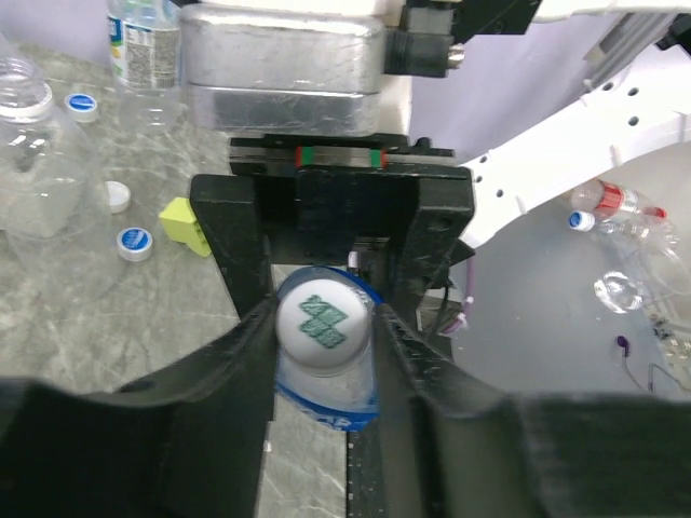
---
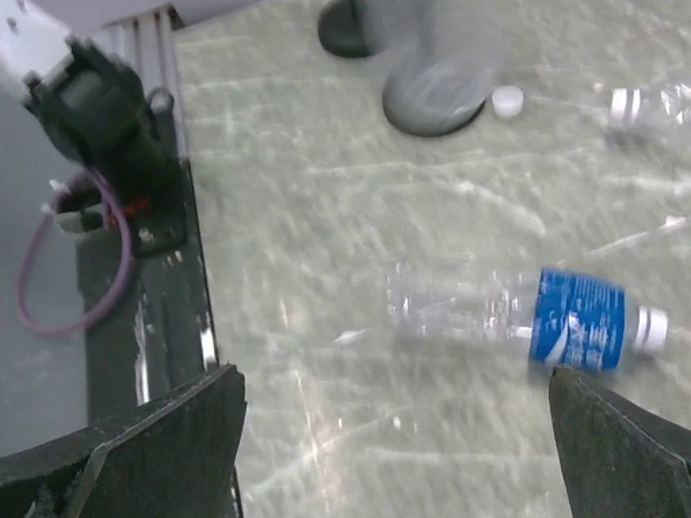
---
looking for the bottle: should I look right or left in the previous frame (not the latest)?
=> left
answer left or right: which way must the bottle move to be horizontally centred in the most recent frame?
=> left
